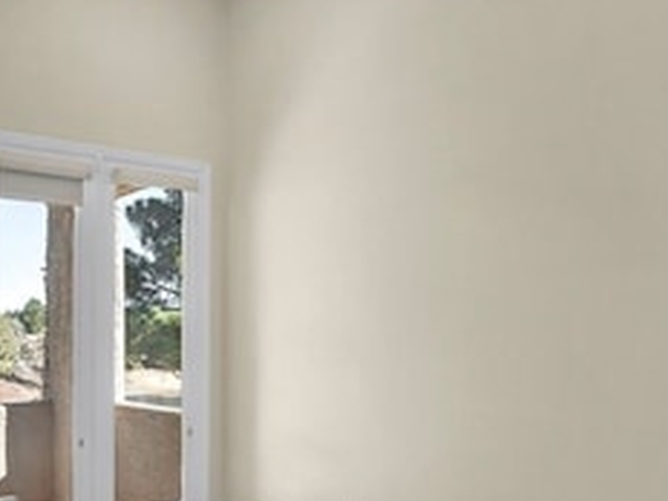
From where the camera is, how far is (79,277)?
468 cm

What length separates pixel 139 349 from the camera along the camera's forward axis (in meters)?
4.97

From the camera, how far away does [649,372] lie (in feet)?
11.7

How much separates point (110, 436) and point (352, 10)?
9.34ft

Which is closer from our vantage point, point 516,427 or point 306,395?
point 516,427

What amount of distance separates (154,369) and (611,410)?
2.66 metres

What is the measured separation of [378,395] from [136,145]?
214 cm

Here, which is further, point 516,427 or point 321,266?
point 321,266

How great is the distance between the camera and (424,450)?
425 centimetres

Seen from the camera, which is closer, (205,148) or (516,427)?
(516,427)

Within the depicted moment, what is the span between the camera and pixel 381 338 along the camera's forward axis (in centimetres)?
452

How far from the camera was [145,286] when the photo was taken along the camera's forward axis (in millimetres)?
5049

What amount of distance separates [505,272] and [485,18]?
1219mm

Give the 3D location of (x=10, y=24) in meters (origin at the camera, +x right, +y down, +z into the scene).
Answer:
(-1.85, -1.29, 4.48)

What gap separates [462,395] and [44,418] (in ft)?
7.60

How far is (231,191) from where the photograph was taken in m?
5.49

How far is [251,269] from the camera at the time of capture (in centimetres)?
531

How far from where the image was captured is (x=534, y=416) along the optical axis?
388cm

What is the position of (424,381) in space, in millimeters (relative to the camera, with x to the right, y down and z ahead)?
(430, 690, 4301)

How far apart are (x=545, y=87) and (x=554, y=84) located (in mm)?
40

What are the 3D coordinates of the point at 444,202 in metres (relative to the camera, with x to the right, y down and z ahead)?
(0.51, -0.21, 4.33)
